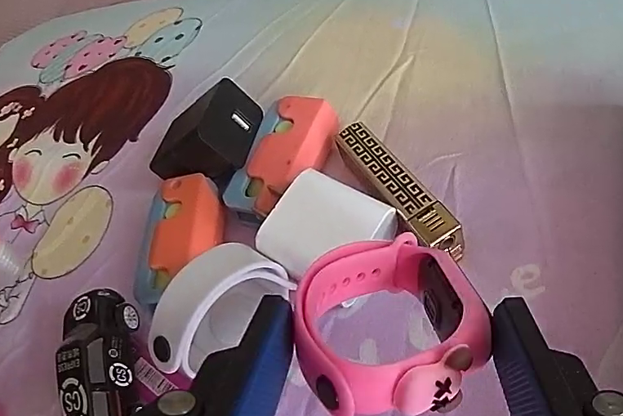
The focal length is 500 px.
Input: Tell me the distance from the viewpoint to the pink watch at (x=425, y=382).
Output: About 10.1 centimetres
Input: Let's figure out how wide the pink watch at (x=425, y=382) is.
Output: About 4.5 centimetres
